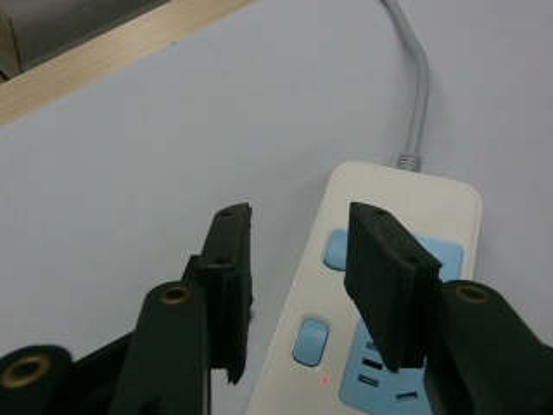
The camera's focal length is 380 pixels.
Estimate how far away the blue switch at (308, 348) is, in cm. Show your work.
Actual size ≈ 1.9 cm
Edges: (303, 364), (318, 320)
Size in pixels = √((318 − 303)² + (364 − 320)²) = 46 px
Depth = focal length × actual size ÷ size in pixels = 380 × 1.9 ÷ 46 = 15.7 cm
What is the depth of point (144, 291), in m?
0.210
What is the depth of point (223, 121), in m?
0.263
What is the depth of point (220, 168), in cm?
24.3
